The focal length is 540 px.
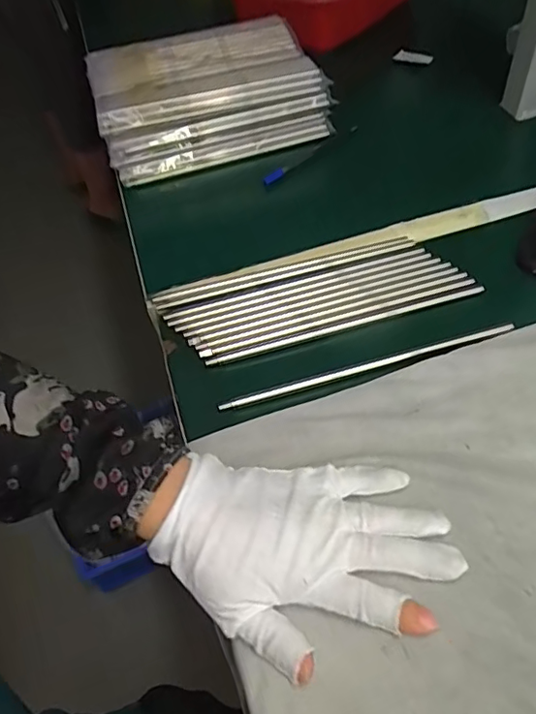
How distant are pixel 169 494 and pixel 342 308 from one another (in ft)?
0.721

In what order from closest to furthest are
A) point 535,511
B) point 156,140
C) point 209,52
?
point 535,511, point 156,140, point 209,52

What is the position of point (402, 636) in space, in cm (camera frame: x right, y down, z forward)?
(7.2, 15.0, 28.7)

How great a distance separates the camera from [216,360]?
1.379 feet

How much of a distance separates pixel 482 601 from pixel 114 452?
0.709 feet

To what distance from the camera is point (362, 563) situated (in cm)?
30.3

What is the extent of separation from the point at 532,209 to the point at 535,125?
18.5 cm

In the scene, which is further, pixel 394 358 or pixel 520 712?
pixel 394 358

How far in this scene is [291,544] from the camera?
0.974 ft

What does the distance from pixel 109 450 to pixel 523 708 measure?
0.245 m

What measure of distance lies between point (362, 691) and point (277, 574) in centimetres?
7.1

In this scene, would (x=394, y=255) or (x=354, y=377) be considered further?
(x=394, y=255)

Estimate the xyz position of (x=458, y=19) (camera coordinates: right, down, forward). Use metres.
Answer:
(0.402, -0.708, 1.155)

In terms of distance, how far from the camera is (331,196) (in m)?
0.677

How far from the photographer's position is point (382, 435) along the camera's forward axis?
0.365 m

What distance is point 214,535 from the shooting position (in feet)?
0.954

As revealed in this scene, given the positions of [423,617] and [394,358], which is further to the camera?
[394,358]

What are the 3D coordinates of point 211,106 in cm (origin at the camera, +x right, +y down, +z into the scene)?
(-5.9, -26.3, 57.8)

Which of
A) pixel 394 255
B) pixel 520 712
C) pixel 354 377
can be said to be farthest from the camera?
pixel 394 255

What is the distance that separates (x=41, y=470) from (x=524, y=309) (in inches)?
14.20

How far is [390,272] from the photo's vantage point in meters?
0.462

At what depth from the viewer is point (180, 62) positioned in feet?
2.111

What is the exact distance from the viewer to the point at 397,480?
0.338 metres
